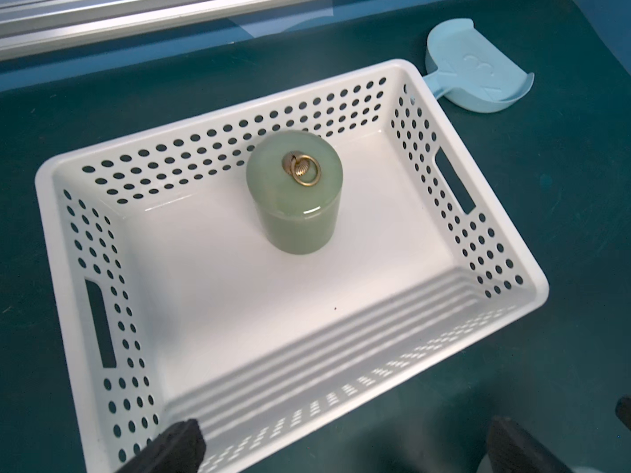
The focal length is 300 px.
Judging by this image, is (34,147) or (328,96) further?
(34,147)

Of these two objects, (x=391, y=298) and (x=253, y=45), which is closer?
(x=391, y=298)

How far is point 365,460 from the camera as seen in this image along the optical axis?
24.7 centimetres

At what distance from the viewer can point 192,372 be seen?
0.893 ft

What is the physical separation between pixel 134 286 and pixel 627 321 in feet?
1.655

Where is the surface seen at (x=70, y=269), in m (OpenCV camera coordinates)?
(-0.169, 0.022, 0.228)

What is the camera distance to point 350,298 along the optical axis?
0.294 metres

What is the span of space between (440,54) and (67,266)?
1.460ft

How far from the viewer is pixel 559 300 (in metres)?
0.292

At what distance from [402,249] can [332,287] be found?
0.277ft

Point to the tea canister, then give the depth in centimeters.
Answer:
(295, 192), 23.4 centimeters

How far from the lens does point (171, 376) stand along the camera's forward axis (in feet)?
0.890

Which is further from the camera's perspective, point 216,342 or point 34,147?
point 34,147

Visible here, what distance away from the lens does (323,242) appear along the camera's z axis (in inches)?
11.89

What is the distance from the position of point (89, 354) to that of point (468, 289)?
0.320 metres

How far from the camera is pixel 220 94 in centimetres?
38.7

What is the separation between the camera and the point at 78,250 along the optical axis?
9.63 inches

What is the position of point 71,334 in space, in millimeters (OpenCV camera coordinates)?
(-156, 60, 208)

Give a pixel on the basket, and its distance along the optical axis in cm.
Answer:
(526,266), 22.6 cm
